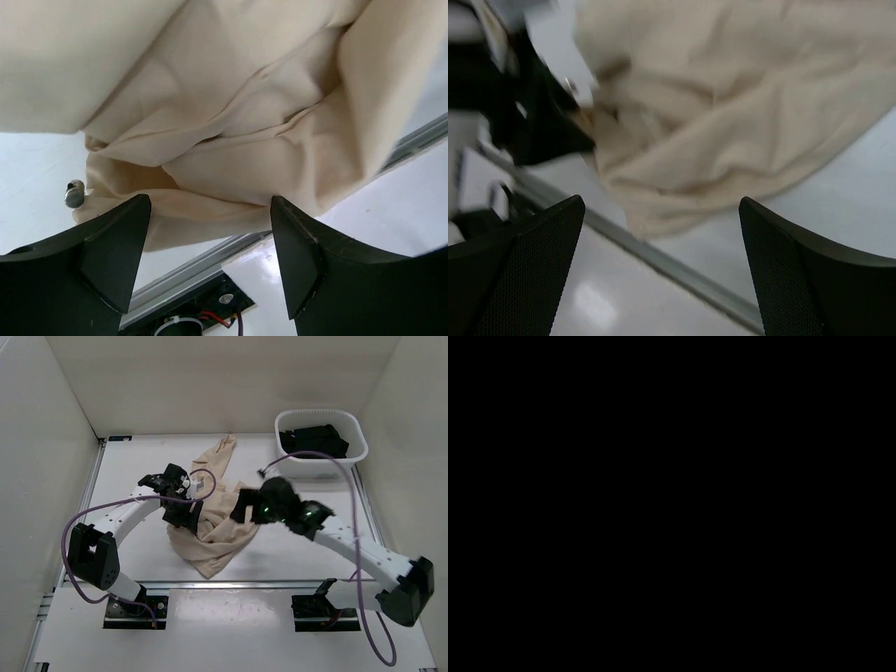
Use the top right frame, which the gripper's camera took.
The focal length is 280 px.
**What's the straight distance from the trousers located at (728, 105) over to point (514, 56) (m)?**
0.201

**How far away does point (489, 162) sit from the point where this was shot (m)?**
0.560

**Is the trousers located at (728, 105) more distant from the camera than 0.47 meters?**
no

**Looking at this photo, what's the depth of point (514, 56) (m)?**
0.200

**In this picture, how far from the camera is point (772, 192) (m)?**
0.297

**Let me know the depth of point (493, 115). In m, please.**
0.219

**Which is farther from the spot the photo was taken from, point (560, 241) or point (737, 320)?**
point (737, 320)

